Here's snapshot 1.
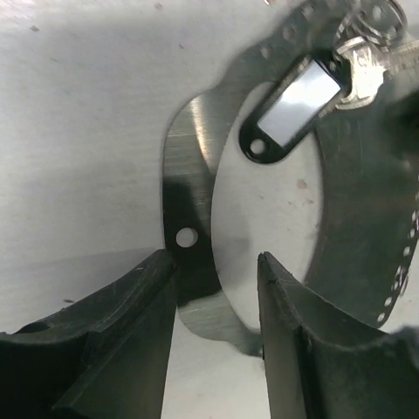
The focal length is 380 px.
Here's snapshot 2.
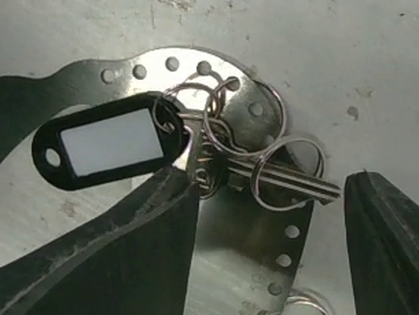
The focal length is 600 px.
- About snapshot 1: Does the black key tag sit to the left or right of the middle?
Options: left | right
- right
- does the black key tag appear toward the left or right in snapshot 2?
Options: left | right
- left
